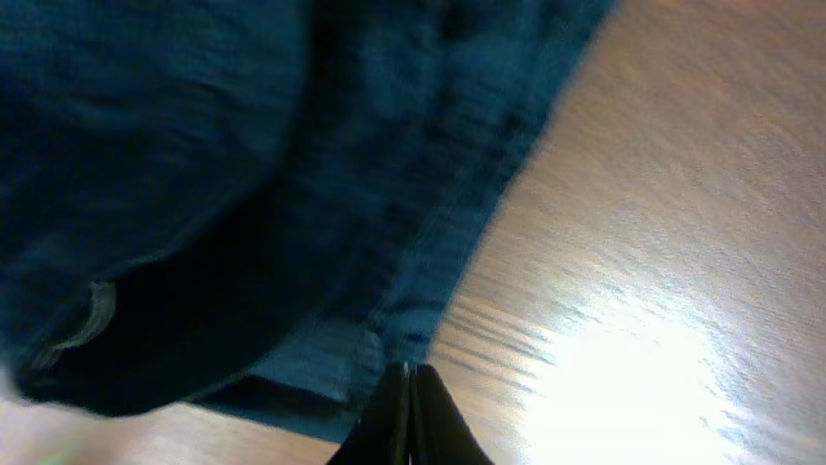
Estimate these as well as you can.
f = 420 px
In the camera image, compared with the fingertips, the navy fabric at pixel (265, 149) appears higher.
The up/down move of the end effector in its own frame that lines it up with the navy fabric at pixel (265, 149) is 2.9 centimeters up.
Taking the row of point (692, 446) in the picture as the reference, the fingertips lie above it.
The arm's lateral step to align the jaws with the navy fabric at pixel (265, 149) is 6.2 centimeters left.
